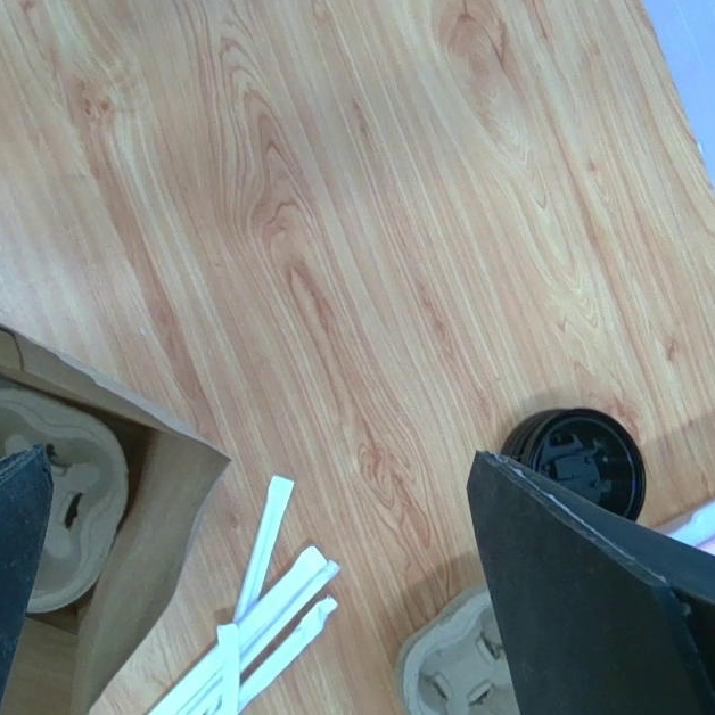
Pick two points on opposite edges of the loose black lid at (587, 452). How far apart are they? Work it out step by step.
Physical size ≈ 9.0 cm
Edge pixels: (525, 419), (645, 483)
Apparent size = √((645 − 525)² + (483 − 419)²) = 136 px
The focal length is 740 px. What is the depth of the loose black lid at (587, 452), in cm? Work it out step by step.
Distance = focal length × physical size ÷ apparent size = 740 × 9.0 ÷ 136 = 49.0 cm
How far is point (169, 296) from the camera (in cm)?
47.0
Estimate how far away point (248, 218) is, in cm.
48.5
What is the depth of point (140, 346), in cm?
46.4
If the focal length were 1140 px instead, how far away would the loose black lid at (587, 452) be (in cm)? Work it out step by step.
Distance = focal length × physical size ÷ apparent size = 1140 × 9.0 ÷ 136 = 75.4 cm
